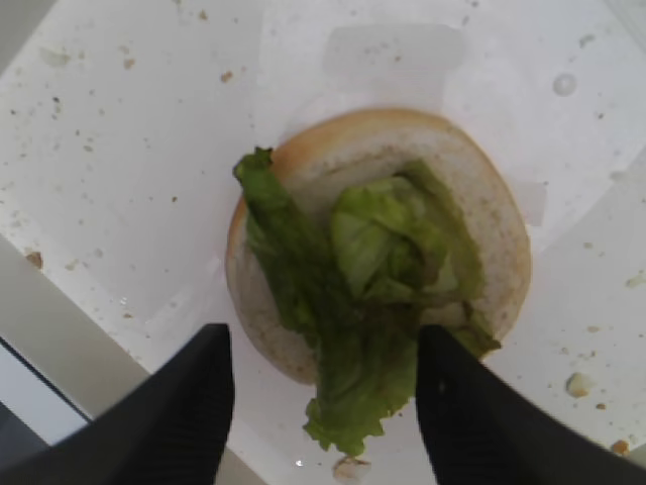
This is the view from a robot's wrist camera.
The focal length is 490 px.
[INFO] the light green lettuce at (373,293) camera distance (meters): 0.130
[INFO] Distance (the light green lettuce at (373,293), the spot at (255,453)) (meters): 0.106
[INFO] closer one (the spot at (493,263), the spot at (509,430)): spot at (509,430)
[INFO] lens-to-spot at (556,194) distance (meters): 0.146
